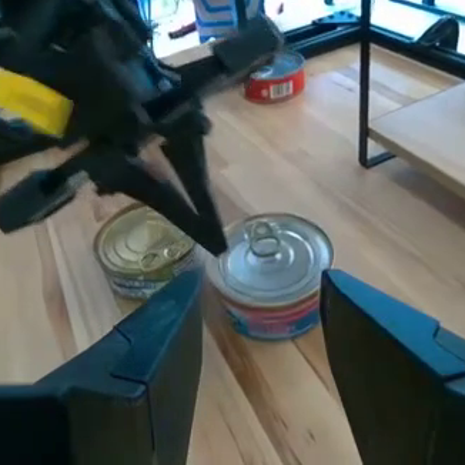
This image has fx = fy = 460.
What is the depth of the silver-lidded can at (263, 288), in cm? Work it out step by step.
Real size ≈ 8.6 cm
Edge pixels: (253, 337), (280, 213)
Size in the image = √((280 - 253)² + (337 - 213)²) = 127 px
Distance = focal length × real size / size in the image = 460 × 8.6 / 127 = 31.1 cm
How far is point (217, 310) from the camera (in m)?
0.336
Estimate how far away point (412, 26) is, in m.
0.645
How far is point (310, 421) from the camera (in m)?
0.263
